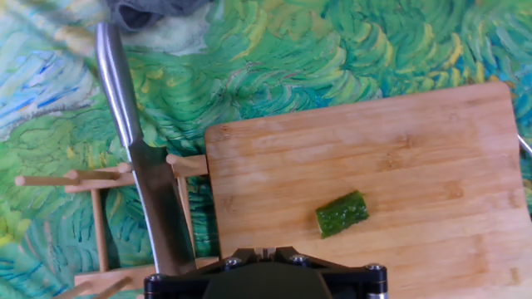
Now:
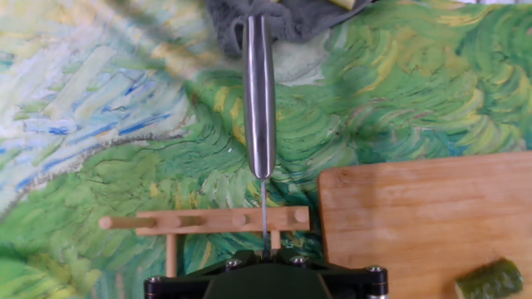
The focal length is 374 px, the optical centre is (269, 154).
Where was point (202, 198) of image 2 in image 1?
[110, 156]
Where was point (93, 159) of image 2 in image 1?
[18, 129]
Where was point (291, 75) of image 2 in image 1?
[179, 46]
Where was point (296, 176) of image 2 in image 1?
[189, 134]
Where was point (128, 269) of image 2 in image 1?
[54, 217]
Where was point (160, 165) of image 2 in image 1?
[74, 131]
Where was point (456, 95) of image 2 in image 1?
[323, 54]
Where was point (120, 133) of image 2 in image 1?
[38, 106]
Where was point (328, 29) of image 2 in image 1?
[208, 2]
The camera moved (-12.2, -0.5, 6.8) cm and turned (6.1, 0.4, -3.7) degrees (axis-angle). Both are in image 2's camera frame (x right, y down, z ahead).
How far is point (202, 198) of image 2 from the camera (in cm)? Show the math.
Match in image 1: (110, 156)
Lens distortion: small
Without the rotation = (110, 156) rotated by (-6.1, -0.4, 3.7) degrees = (105, 186)
Disparity in x = 105 - 202 = -97 px
Pixels from centre = 105 - 269 = -164 px
Depth = (focal length · move right - pixels from centre · move ahead) / disparity = (374 · (-12.2) - (-164) · 6.8) / (-97) = (-4562.8 - (-1115.2)) / (-97) = -3447.6 / (-97) = 35.5 cm
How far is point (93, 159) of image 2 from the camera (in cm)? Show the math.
Match in image 1: (18, 129)
Lens distortion: small
Without the rotation = (18, 129) rotated by (-6.1, -0.4, 3.7) degrees = (16, 153)
Disparity in x = 16 - 93 = -77 px
Pixels from centre = 16 - 269 = -253 px
Depth = (focal length · move right - pixels from centre · move ahead) / disparity = (374 · (-12.2) - (-253) · 6.8) / (-77) = (-4562.8 - (-1720.4)) / (-77) = -2842.4 / (-77) = 36.9 cm
